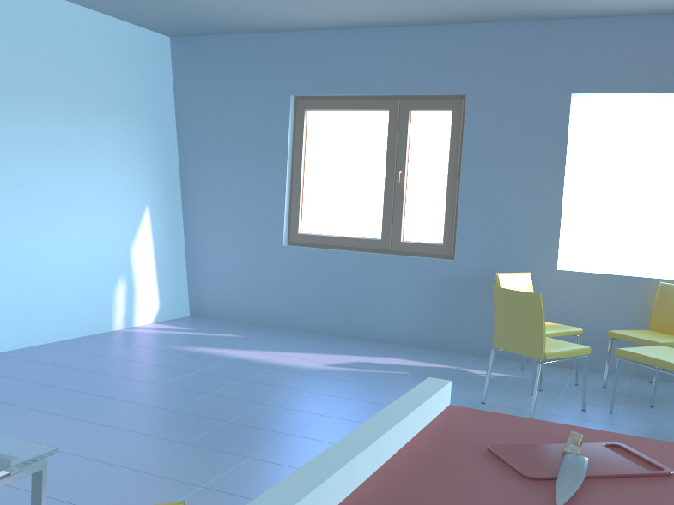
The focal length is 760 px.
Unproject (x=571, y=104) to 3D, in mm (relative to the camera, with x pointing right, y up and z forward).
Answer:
(1678, 1065, 5546)

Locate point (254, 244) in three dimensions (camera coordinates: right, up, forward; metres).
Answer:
(-0.71, 0.07, 6.57)

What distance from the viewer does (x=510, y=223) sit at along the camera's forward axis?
18.8 feet

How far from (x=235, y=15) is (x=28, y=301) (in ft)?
8.65

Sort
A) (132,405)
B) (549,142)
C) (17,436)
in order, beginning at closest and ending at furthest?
(17,436) < (132,405) < (549,142)

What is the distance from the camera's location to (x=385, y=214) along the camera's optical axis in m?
6.15

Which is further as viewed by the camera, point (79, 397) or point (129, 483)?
point (79, 397)

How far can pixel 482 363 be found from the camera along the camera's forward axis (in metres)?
5.61

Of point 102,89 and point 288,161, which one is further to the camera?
point 288,161

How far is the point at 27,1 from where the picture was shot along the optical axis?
5.23 metres

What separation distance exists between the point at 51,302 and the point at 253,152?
7.05 feet

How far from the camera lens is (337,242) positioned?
6323 millimetres

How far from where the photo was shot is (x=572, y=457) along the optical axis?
1268 mm

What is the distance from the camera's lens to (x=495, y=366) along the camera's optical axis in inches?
217

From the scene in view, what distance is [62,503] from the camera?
2.72 metres

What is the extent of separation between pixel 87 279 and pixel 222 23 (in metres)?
2.32

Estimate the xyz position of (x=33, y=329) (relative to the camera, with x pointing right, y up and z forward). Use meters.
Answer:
(-2.12, -0.54, 5.23)

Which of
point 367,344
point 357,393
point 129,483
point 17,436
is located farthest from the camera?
point 367,344

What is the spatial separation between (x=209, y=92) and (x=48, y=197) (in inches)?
75.8

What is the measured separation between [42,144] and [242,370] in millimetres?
2154

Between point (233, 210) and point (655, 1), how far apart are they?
360cm

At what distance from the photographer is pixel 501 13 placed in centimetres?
541
